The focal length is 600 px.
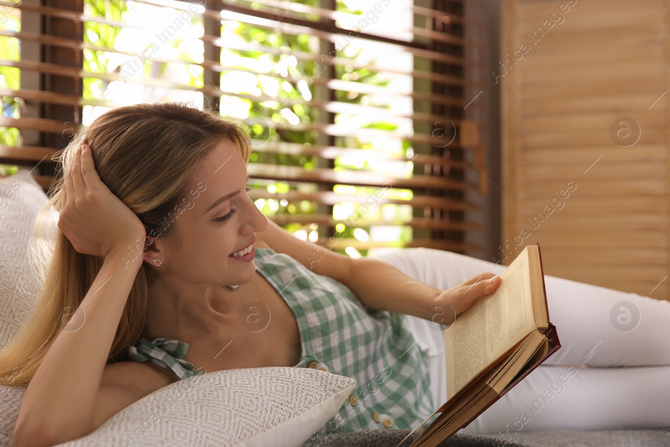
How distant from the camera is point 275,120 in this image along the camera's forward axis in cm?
209

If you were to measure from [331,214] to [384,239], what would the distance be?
538mm

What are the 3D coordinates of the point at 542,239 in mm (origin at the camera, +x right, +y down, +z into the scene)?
(839, 65, 2424)

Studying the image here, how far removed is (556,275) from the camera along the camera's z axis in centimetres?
237

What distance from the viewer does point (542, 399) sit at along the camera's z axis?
1238 millimetres

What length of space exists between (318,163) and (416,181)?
14.9 inches

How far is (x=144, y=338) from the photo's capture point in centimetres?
100

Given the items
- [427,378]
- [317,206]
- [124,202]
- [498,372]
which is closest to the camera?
[498,372]

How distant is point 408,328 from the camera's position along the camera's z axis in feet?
4.49

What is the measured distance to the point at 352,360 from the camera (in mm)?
1131

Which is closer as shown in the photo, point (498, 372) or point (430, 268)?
point (498, 372)

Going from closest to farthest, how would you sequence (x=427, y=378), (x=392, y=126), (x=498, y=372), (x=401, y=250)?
1. (x=498, y=372)
2. (x=427, y=378)
3. (x=401, y=250)
4. (x=392, y=126)

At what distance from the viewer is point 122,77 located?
1578mm

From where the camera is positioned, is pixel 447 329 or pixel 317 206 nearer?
pixel 447 329

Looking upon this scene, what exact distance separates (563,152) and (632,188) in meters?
0.29

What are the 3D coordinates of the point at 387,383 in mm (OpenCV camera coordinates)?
(102, 313, 1179)

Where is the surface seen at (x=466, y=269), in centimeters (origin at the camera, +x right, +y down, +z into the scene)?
(32, 11, 146)

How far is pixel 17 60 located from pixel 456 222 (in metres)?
1.64

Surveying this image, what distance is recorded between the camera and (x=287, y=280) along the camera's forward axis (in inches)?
45.8

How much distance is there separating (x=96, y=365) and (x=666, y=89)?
7.43ft

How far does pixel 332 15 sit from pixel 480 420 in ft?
4.74

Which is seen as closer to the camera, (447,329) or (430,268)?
(447,329)

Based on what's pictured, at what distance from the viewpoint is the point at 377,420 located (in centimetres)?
109
